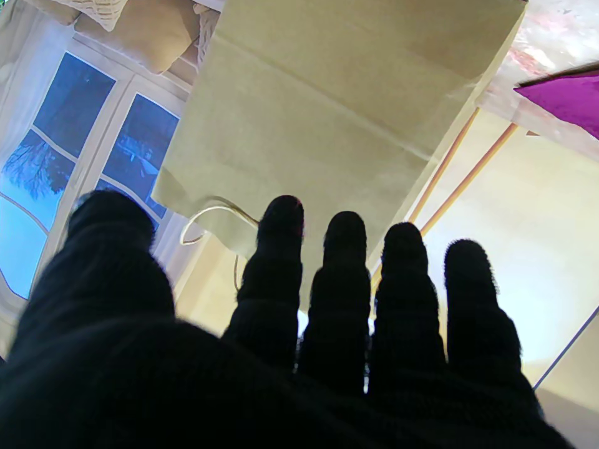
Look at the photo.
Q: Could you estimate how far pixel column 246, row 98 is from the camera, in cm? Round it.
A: Around 28 centimetres.
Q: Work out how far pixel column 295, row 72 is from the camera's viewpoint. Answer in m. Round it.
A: Around 0.26 metres.
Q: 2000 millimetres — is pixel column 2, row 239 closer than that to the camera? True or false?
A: True.
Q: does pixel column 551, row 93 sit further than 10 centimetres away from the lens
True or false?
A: True.
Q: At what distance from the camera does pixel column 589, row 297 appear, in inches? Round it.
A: Around 21 inches.
